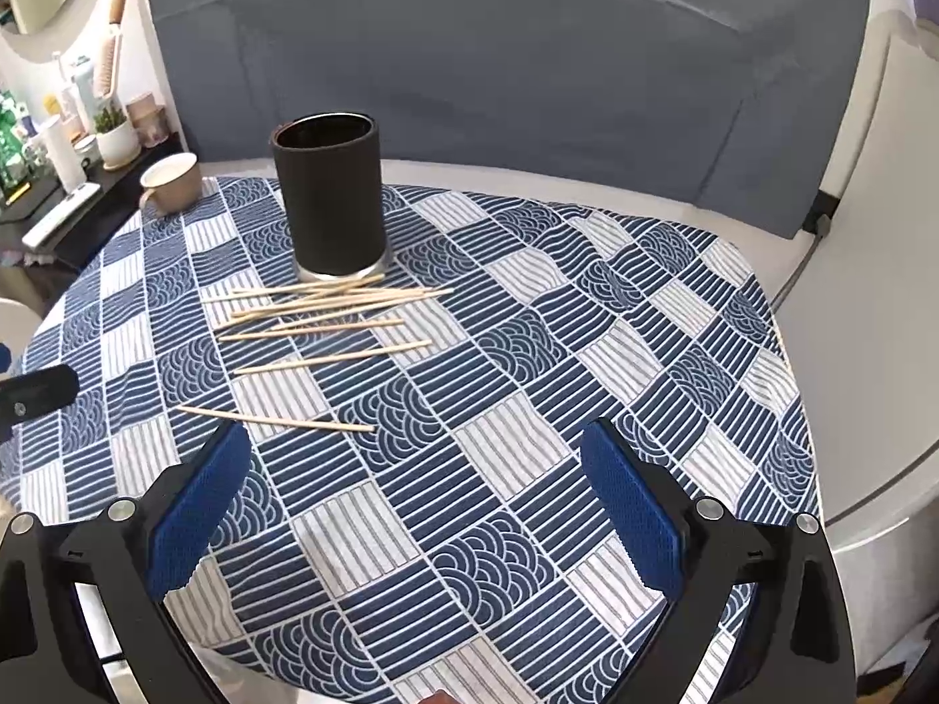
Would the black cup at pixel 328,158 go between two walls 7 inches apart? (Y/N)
Y
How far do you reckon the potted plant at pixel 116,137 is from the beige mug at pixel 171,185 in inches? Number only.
7.8
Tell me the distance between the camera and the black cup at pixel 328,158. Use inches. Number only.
13.3
